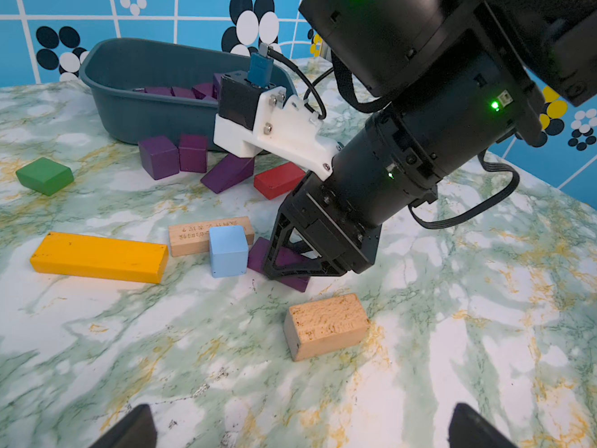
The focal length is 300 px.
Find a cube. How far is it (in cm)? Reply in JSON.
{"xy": [43, 176], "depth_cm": 28.3}
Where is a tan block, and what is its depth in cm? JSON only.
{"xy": [325, 326], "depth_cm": 22.6}
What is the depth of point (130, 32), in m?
0.470
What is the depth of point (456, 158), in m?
0.166
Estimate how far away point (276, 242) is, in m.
0.237
